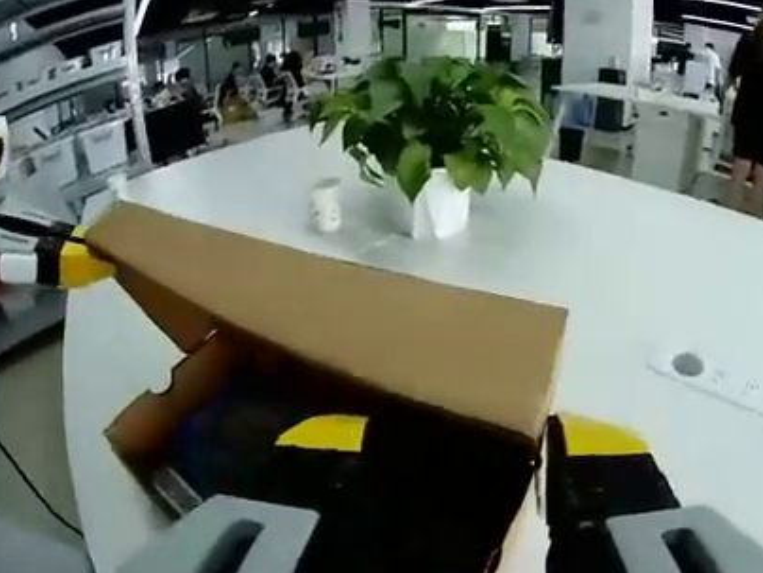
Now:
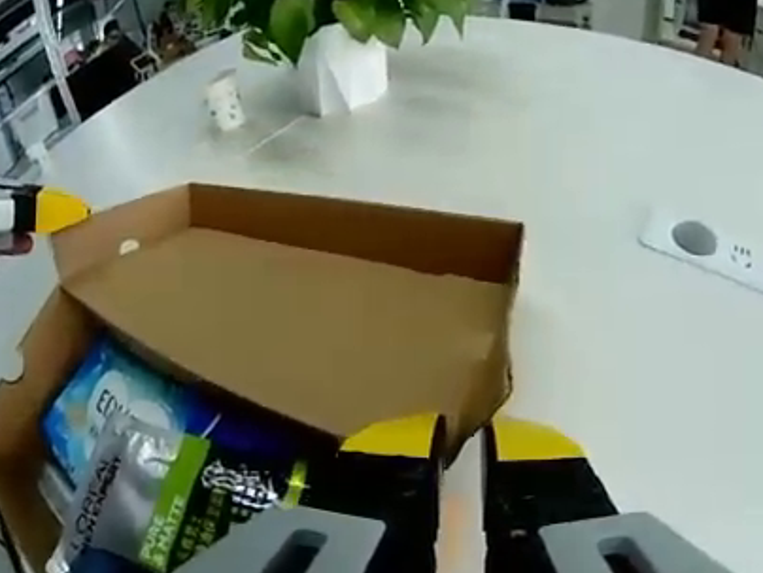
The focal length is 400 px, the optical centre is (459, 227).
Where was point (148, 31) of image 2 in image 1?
[215, 88]
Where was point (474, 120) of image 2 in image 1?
[536, 261]
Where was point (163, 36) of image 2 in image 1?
[226, 97]
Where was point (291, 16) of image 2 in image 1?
[415, 163]
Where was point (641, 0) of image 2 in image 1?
[682, 133]
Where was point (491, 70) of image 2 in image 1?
[550, 216]
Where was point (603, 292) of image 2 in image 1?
[619, 396]
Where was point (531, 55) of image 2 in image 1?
[582, 204]
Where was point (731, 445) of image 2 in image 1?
[696, 496]
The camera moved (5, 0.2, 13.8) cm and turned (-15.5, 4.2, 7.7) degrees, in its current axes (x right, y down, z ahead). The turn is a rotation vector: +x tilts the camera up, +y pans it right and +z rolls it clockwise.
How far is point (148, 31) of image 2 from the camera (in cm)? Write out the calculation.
In image 1: (215, 88)
Lens distortion: too large to triangulate
Depth ≈ 362.4 cm
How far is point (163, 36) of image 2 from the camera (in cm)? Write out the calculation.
In image 1: (226, 97)
Lens distortion: too large to triangulate
Depth ≈ 374.6 cm
